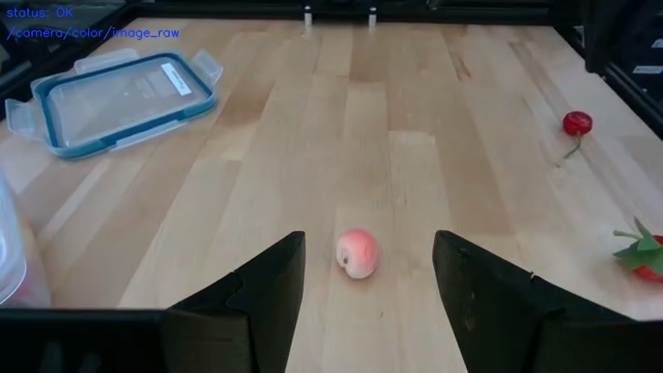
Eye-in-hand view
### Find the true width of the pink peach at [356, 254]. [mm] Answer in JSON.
{"answer_mm": 29}

